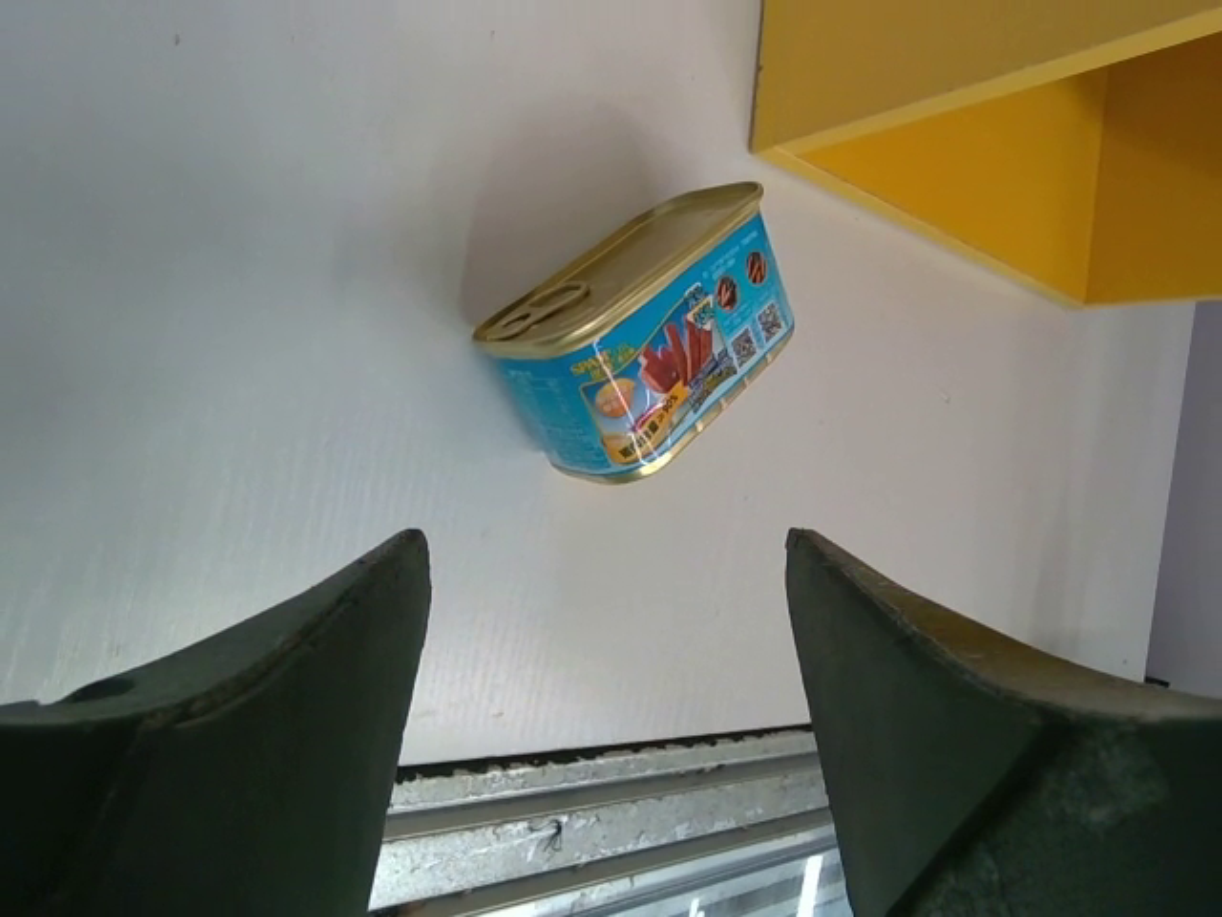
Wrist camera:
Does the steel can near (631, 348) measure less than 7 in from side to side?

yes

